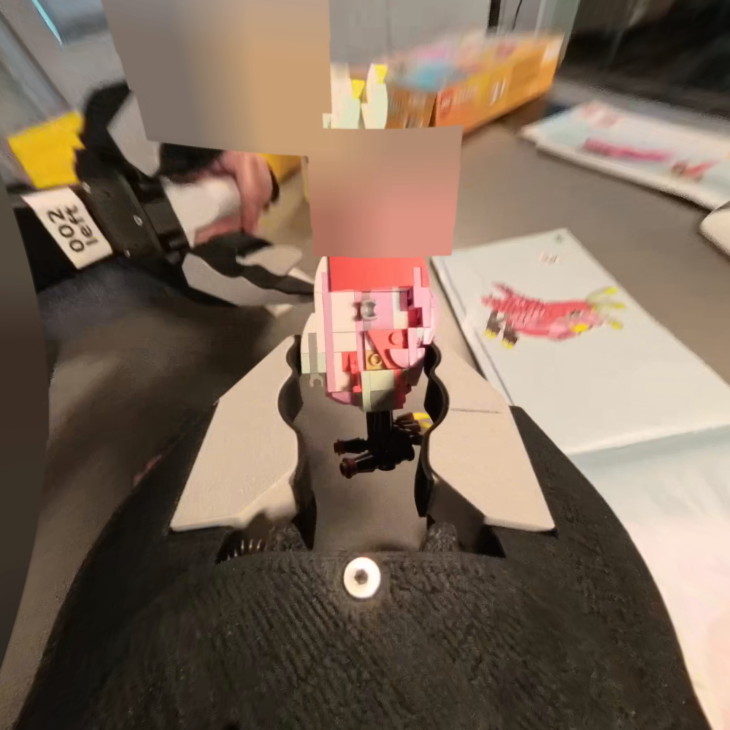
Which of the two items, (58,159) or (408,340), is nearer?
(408,340)

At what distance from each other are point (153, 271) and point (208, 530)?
0.206m

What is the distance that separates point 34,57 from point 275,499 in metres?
3.140

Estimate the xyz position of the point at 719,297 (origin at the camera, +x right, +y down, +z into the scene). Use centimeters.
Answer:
(25.3, -4.8, 21.9)

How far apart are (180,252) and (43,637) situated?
221 millimetres

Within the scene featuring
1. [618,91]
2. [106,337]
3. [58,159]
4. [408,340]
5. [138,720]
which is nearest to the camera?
[138,720]

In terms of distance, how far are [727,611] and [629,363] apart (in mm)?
126

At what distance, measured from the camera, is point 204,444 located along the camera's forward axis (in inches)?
3.12

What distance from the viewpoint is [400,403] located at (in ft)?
0.393

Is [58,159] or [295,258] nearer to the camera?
[295,258]

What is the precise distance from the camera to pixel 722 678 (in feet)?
0.386

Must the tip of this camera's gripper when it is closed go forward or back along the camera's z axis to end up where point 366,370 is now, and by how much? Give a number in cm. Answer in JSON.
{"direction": "back", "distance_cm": 3.4}

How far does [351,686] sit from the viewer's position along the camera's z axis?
40 mm

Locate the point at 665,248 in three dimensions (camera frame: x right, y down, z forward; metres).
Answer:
(0.249, -0.096, 0.254)

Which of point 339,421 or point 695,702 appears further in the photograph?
point 339,421

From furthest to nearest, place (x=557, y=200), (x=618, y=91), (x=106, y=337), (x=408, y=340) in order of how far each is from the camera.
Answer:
(x=618, y=91) > (x=557, y=200) > (x=106, y=337) > (x=408, y=340)

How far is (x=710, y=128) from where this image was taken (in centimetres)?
35.3

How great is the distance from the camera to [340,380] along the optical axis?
0.398ft

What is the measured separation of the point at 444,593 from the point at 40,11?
316.7cm

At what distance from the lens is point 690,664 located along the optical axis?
0.396ft

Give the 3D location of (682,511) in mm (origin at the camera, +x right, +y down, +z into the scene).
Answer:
(144, 67, 139)

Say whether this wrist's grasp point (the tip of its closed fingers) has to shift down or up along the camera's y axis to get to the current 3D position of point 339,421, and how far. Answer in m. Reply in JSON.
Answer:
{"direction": "down", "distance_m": 0.051}

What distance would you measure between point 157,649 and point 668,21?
454.3 cm

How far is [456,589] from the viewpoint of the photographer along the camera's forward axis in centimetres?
4.9

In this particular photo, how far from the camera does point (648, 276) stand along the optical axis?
23.9cm

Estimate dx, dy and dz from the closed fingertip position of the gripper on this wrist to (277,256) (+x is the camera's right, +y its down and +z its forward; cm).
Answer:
(-5.8, -5.9, 5.2)

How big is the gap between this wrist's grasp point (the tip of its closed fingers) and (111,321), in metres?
0.289
